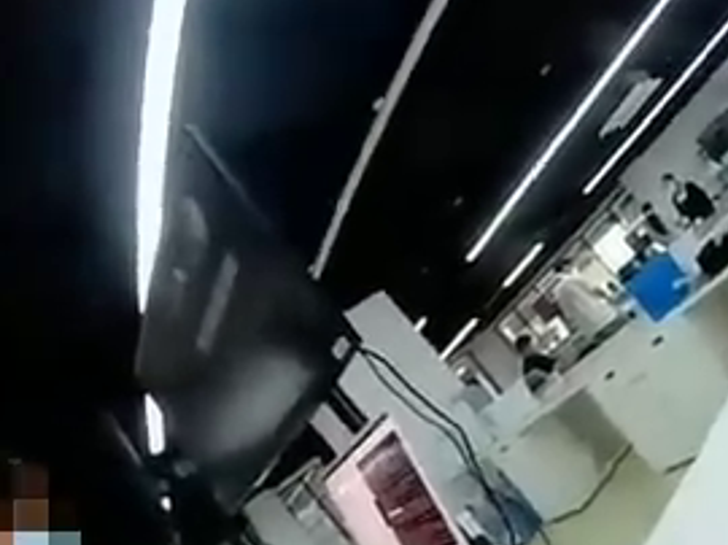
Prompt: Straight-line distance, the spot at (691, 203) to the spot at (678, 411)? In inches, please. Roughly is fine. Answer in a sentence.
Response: In the real scene, the spot at (691, 203) and the spot at (678, 411) are separated by 119 in, point to point.

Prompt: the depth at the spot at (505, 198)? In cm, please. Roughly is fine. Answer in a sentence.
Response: The spot at (505, 198) lies at roughly 502 cm from the camera.

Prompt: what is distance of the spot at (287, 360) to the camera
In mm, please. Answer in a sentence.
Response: In camera coordinates, the spot at (287, 360) has a depth of 667 mm.

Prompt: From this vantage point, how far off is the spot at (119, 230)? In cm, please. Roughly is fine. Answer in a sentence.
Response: The spot at (119, 230) has a depth from the camera of 259 cm.

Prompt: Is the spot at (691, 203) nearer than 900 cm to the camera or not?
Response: yes

